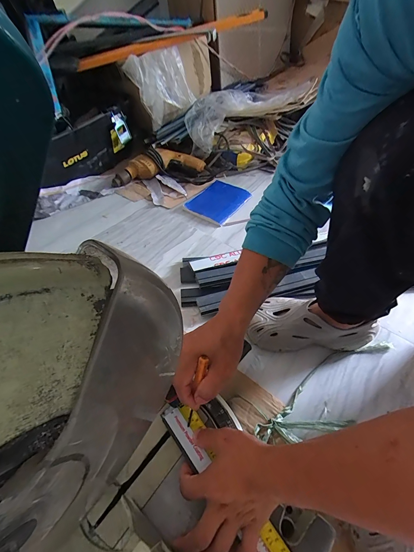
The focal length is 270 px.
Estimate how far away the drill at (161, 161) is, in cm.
95.4
